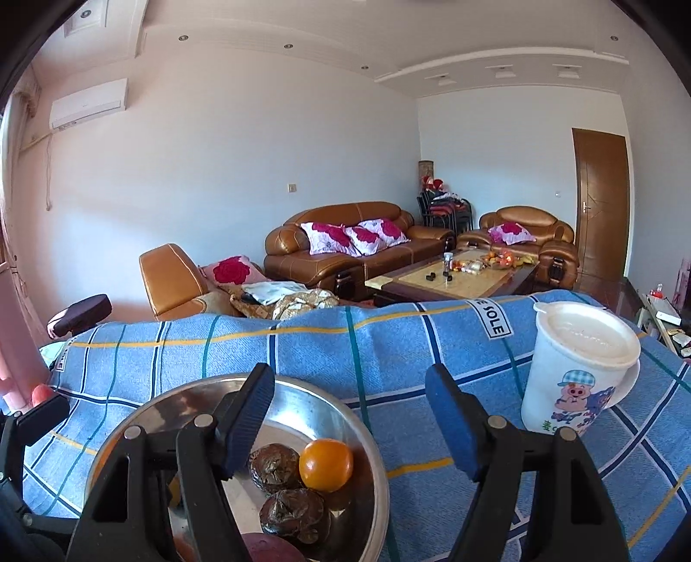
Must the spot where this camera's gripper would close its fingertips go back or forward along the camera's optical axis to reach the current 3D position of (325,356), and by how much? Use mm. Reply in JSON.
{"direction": "forward", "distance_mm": 112}

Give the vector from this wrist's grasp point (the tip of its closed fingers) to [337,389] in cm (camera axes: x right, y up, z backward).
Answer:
(-1.1, -4.6, -10.0)

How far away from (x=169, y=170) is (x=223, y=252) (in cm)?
97.1

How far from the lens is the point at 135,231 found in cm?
169.2

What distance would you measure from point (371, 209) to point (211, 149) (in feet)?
6.458

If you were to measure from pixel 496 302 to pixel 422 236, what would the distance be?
308.2cm

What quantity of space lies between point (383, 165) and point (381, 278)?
2.568m

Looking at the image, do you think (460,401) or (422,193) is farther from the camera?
(422,193)

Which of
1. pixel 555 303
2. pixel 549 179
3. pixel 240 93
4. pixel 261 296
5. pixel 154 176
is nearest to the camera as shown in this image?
pixel 555 303

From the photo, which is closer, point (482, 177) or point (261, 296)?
point (261, 296)

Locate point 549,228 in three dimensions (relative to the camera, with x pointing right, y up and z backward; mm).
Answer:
(2558, 875, -2591)

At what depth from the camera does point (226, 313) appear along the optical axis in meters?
1.052

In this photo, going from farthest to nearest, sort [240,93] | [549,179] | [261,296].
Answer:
[549,179]
[240,93]
[261,296]

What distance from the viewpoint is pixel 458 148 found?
11.474 ft

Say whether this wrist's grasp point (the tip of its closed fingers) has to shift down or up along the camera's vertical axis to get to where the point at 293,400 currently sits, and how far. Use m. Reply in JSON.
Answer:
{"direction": "down", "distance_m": 0.049}

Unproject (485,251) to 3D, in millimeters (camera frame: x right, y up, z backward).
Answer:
(1264, 422, -2193)

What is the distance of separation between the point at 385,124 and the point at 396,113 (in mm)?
429

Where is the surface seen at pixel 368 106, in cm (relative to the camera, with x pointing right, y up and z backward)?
(27.9, 270.7, -305.2)

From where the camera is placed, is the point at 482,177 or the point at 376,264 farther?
the point at 482,177

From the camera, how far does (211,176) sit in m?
2.055

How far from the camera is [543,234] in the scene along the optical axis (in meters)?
2.554

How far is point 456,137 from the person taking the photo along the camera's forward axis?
344.4cm

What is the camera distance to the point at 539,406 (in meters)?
0.157

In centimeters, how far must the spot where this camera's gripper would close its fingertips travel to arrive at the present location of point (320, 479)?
8.1

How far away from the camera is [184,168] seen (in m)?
1.852

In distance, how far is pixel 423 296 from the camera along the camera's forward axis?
4.295ft

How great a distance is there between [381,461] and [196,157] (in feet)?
8.696
